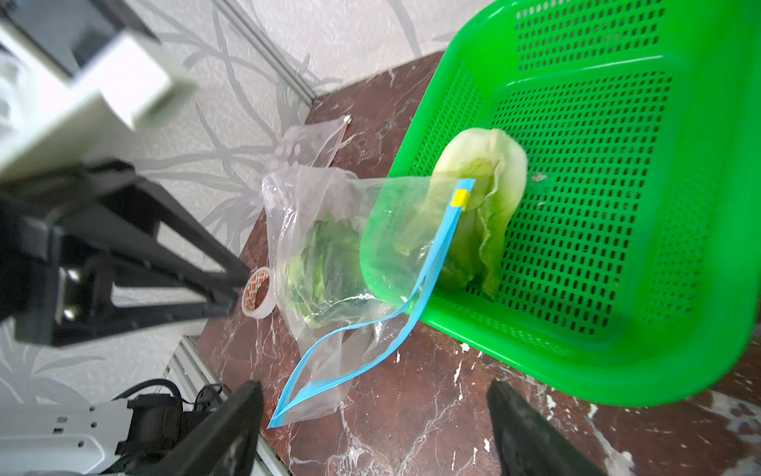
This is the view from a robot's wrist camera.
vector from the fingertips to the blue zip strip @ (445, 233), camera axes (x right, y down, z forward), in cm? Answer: (5.7, -5.5, 11.6)
